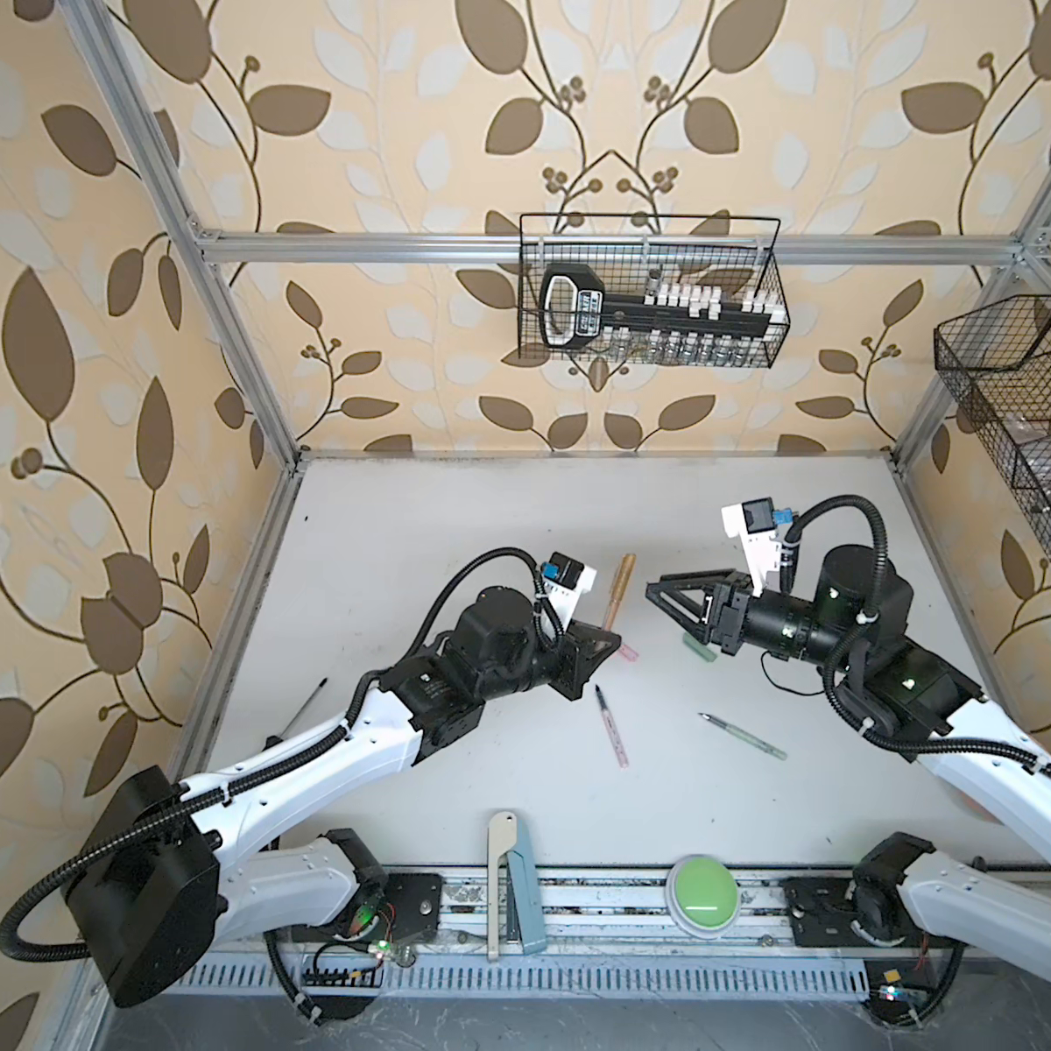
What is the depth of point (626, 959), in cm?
72.1
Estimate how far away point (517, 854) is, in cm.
76.0
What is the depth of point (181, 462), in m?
0.918
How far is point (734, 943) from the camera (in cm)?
73.9
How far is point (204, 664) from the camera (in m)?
1.008
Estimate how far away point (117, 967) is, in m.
0.407
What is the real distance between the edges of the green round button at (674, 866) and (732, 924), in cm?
8.3
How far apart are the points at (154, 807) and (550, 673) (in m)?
0.359
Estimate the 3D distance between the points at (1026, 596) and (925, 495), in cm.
30.2
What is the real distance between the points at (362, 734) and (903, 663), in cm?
46.4
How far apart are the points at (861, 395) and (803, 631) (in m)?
0.722
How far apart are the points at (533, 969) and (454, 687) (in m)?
0.372
